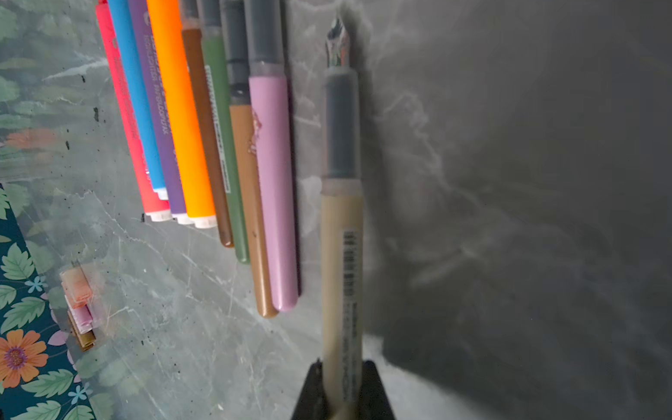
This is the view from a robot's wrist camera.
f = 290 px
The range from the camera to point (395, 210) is 8.4 cm.
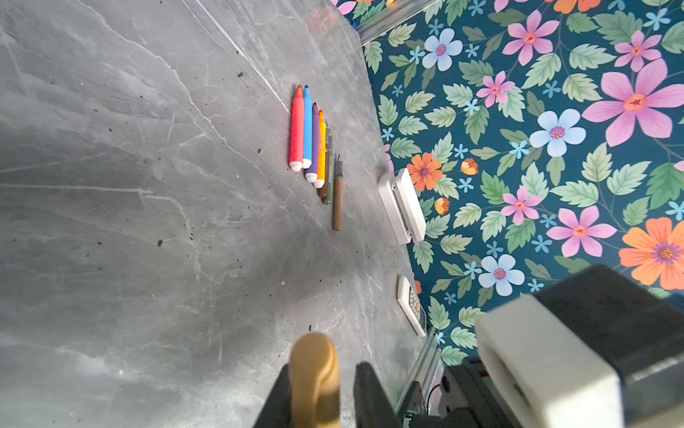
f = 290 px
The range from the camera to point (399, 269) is 60.8 cm.
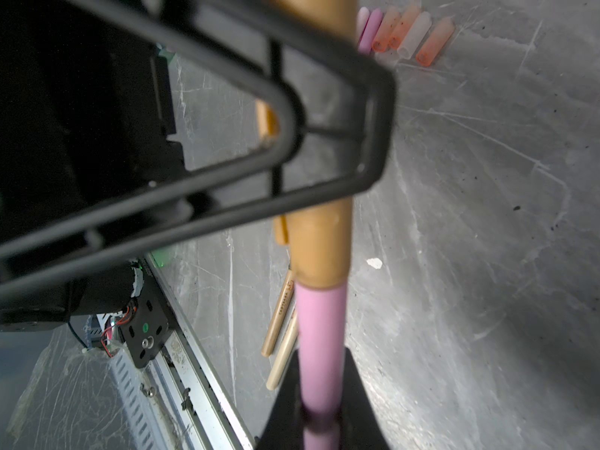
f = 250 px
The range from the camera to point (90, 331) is 38.4 cm.
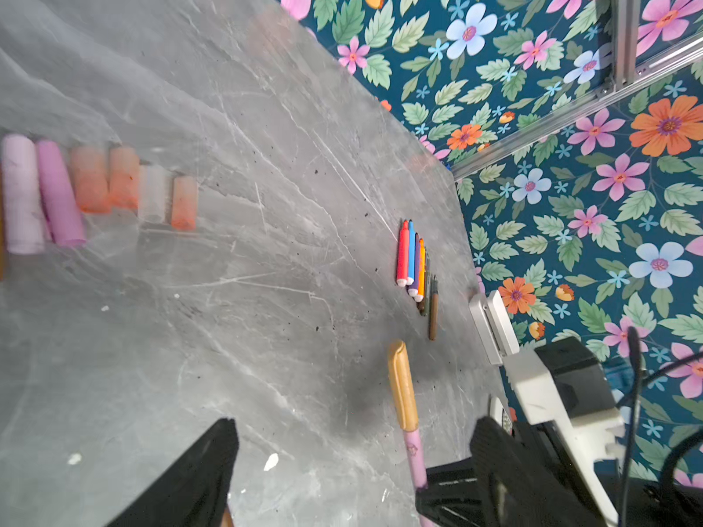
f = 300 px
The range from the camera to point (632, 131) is 63.7 cm.
